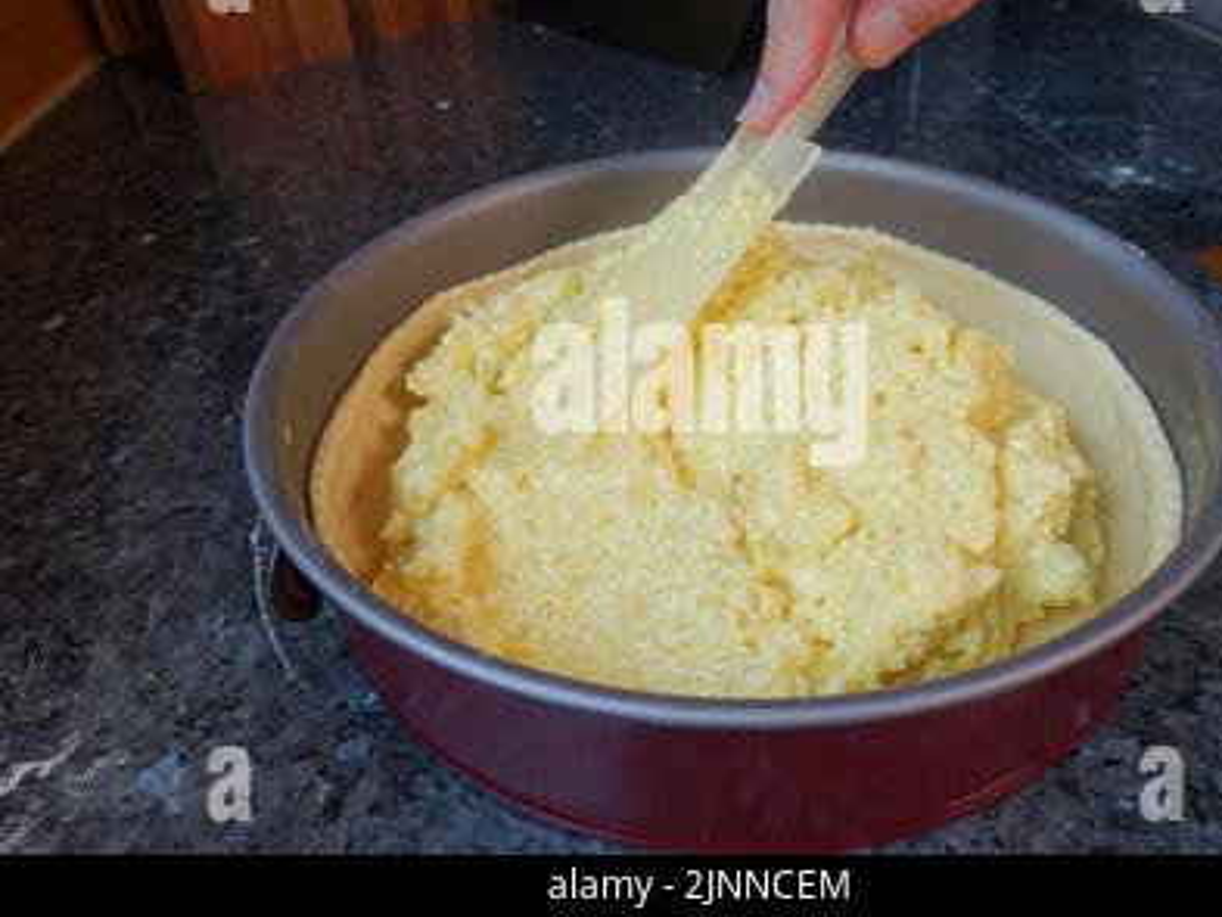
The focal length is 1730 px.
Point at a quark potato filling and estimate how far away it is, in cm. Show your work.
Pixel: (741, 505)
Edges: (393, 498), (1096, 511)
Apparent size = sqrt((1096 - 393)**2 + (511 - 498)**2) = 703 px
Actual size ~ 18.4 cm
Distance = focal length * actual size / apparent size = 1730 * 18.4 / 703 = 45.3 cm
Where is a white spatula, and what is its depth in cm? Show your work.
Pixel: (722, 219)
Edges: (604, 427), (844, 23)
Apparent size = sqrt((844 - 604)**2 + (427 - 23)**2) = 470 px
Actual size ~ 13.1 cm
Distance = focal length * actual size / apparent size = 1730 * 13.1 / 470 = 48.2 cm
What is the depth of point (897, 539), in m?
0.447
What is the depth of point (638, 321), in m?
0.471
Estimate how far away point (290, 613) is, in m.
0.470
